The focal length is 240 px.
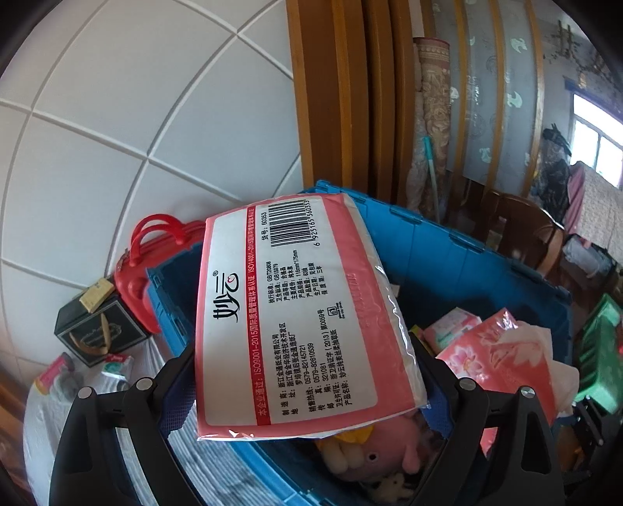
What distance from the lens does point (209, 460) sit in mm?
338

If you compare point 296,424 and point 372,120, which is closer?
point 296,424

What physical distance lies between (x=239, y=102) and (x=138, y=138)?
29.2 cm

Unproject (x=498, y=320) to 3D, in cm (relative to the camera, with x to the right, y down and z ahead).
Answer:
(14.2, 4.0, 13.4)

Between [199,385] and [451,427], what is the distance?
3.43 inches

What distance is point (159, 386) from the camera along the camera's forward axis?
2.53 inches

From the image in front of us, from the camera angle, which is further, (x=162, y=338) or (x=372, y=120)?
(x=372, y=120)

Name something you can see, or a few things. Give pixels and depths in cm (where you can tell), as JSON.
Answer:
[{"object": "blue crate", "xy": [448, 249], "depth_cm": 34.9}, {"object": "black gift box", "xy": [97, 327]}, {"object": "white barcode label", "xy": [296, 308], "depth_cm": 8.7}, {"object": "red case", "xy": [144, 257], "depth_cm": 47.7}]

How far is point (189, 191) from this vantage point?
1.949 feet

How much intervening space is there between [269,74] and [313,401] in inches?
30.26

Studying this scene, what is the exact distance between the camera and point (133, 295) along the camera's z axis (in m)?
0.467

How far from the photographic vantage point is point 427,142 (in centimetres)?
85.5

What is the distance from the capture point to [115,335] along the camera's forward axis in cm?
50.0

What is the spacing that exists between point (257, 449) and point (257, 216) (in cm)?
16.4

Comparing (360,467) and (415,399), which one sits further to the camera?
(360,467)

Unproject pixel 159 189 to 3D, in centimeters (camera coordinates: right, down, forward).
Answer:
(-39.8, -20.7, 53.7)

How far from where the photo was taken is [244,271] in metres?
0.099

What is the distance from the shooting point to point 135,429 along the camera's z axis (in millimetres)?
43
